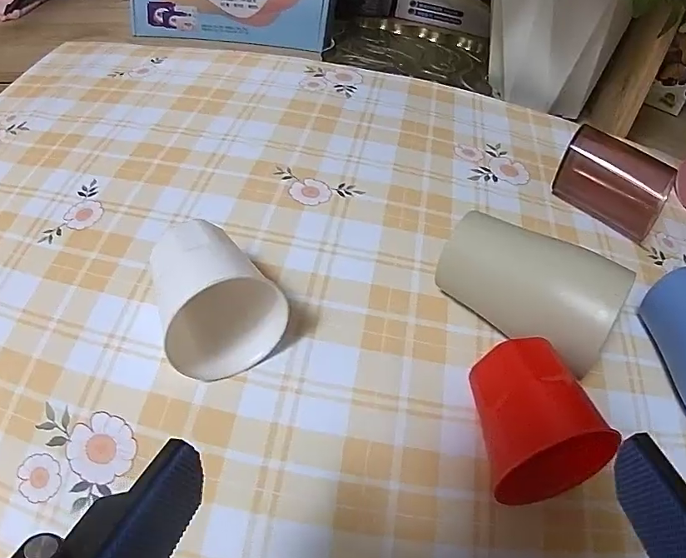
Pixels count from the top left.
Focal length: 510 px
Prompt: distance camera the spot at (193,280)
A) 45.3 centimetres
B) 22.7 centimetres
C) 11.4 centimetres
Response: B) 22.7 centimetres

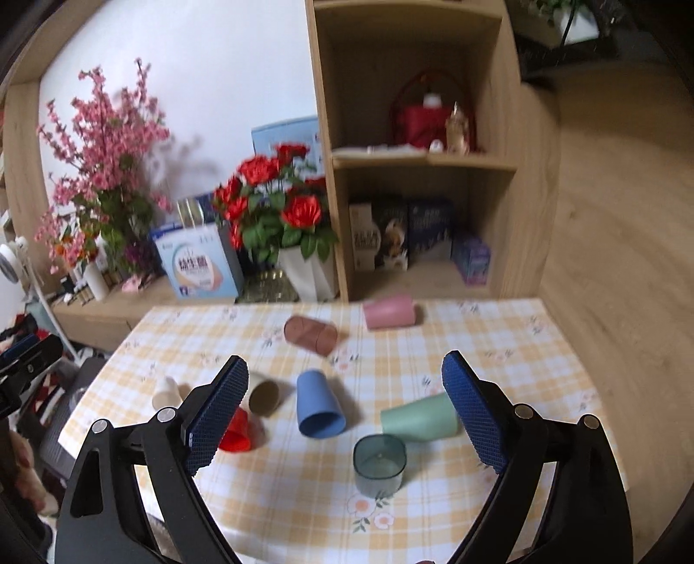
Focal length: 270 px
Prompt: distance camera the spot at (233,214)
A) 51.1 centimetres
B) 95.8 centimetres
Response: A) 51.1 centimetres

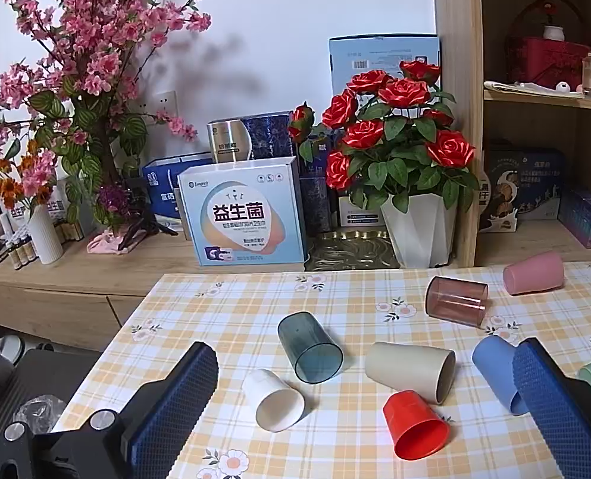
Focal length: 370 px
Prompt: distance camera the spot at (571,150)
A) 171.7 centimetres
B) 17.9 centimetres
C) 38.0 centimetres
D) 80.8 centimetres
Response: D) 80.8 centimetres

